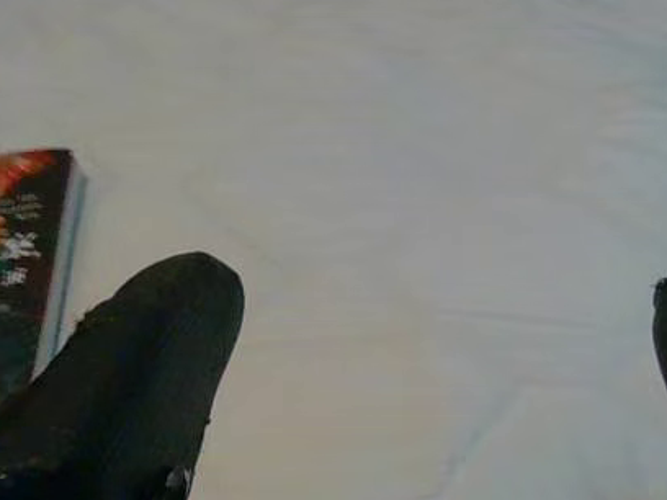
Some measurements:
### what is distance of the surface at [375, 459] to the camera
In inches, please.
9.9 inches

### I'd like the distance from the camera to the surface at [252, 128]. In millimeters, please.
403 millimeters

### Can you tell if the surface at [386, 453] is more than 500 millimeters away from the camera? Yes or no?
no

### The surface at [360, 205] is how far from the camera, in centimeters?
35.0 centimeters

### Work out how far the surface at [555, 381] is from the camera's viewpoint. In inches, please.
10.6 inches

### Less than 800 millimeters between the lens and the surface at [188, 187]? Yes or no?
yes

